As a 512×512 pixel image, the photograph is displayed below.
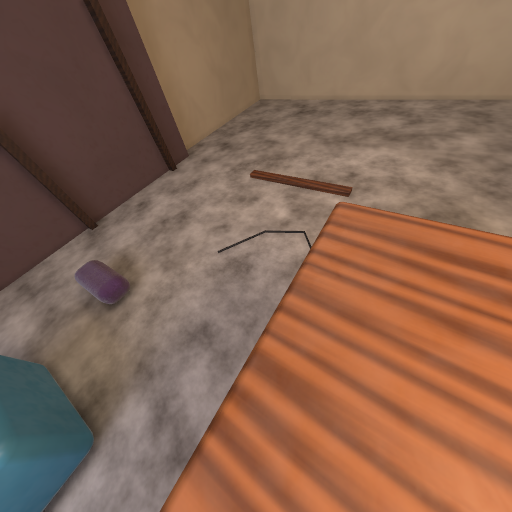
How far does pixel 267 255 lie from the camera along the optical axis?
52.56 inches

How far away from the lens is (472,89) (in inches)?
86.66

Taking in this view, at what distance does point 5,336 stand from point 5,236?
691 millimetres

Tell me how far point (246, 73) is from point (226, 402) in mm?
3940

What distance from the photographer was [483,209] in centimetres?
129.7

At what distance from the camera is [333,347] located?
0.268 m

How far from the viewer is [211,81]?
256.6 centimetres

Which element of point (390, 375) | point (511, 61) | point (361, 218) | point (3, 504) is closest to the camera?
point (390, 375)

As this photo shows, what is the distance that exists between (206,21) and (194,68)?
48.8 cm

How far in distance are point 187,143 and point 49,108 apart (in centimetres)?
133.7

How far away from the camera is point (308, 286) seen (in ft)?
1.076

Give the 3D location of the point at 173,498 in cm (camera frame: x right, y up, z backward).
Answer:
(-8.2, -24.2, -20.7)

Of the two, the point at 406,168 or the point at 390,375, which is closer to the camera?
the point at 390,375

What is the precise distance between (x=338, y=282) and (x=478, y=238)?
0.241 metres

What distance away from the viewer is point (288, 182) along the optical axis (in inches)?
69.28

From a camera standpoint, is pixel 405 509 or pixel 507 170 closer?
pixel 405 509

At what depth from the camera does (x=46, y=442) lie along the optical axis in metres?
0.679

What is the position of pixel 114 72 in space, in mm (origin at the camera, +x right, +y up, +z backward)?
(-1125, 1459, -1647)

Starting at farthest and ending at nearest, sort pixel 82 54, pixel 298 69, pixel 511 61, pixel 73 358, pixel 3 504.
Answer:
pixel 298 69 > pixel 511 61 > pixel 82 54 > pixel 73 358 > pixel 3 504

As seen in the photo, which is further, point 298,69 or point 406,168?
point 298,69

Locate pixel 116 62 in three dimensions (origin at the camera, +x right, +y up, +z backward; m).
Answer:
(-1.090, 1.511, -1.618)

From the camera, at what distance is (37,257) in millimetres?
1624

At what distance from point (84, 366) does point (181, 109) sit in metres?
2.588
